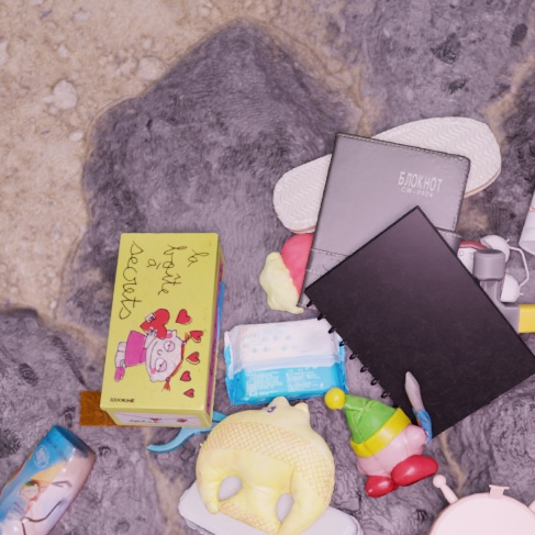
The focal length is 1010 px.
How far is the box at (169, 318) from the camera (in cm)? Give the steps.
Edge pixels: (169, 232), (155, 427)
True size ≈ 22.6 cm
Apparent size = √((169 - 155)² + (427 - 232)²) = 196 px
Depth = focal length × true size / apparent size = 1010 × 22.6 / 196 = 116.5 cm
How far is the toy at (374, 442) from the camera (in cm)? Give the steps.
Edge pixels: (336, 387), (381, 496)
True size ≈ 13.3 cm
Apparent size = √((381 - 336)² + (496 - 387)²) = 118 px
Depth = focal length × true size / apparent size = 1010 × 13.3 / 118 = 113.8 cm
